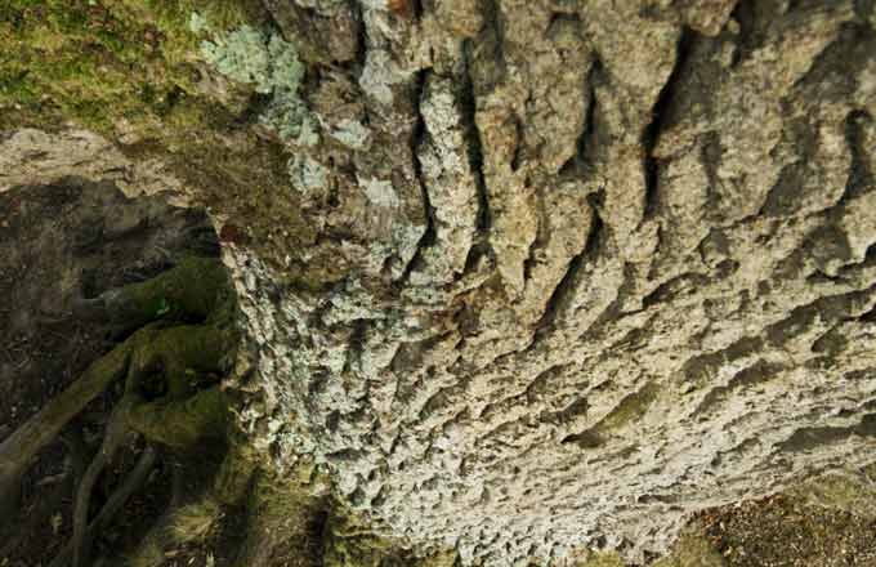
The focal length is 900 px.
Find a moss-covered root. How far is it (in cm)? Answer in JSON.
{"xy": [168, 297], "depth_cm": 209.1}
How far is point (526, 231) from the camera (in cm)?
107.7
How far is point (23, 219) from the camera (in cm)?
265.7
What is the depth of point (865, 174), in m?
0.919
